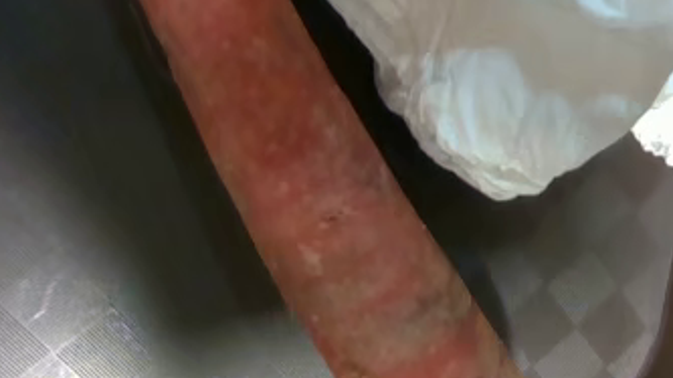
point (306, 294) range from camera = 101 mm
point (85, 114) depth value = 116 mm
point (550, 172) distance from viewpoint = 100 mm
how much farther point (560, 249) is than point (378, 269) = 29 mm
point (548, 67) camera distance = 92 mm
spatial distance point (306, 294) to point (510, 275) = 47 mm
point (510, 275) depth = 127 mm
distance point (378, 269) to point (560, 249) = 49 mm
